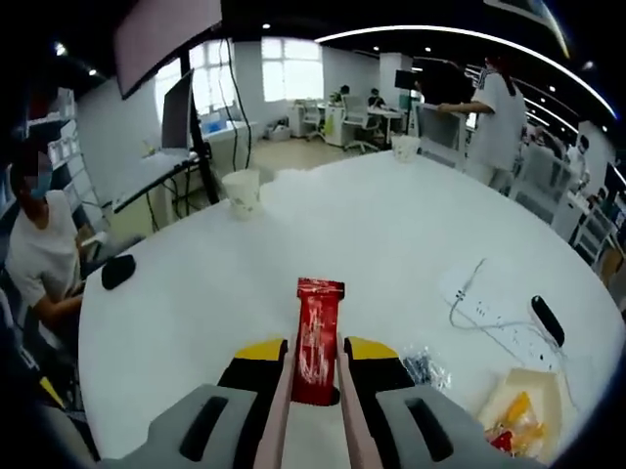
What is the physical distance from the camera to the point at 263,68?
127.19 inches

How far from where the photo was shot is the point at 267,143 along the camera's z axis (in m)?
4.00

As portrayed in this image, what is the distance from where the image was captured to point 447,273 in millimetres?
273

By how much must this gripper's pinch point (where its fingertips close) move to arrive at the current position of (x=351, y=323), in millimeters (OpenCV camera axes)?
(30, 40, 98)

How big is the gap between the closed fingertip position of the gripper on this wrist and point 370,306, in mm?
130

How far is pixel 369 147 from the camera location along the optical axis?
10.749 feet

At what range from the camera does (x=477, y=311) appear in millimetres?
214

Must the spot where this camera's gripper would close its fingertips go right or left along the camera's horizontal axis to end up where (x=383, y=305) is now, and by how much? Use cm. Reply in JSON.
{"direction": "right", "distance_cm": 7.4}

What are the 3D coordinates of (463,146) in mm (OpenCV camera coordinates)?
(1011, -662, 1049)

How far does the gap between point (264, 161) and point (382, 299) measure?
3.20 meters

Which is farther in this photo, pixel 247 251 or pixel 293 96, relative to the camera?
pixel 293 96

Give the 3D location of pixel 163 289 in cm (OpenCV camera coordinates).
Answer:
(-24.4, 7.6, 26.1)

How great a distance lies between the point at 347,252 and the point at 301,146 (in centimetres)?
378.1

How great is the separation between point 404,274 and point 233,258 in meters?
0.26

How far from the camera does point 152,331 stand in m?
0.20

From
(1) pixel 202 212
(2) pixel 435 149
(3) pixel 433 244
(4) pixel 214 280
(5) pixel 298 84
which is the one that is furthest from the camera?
(5) pixel 298 84

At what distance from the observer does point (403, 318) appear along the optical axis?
0.23m

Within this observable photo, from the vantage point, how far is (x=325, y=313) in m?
0.14

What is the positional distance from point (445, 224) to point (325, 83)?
17.754ft

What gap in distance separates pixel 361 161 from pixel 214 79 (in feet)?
14.22

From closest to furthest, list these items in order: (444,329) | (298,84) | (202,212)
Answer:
(444,329), (202,212), (298,84)

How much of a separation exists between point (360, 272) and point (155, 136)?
151.10 inches

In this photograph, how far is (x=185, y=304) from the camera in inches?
9.59

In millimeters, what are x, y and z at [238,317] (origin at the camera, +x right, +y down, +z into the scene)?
(-97, 94, 234)

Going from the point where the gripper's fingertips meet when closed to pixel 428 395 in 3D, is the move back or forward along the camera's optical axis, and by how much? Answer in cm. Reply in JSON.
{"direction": "back", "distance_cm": 7.8}

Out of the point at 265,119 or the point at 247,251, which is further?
the point at 265,119

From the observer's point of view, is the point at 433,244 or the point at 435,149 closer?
the point at 433,244
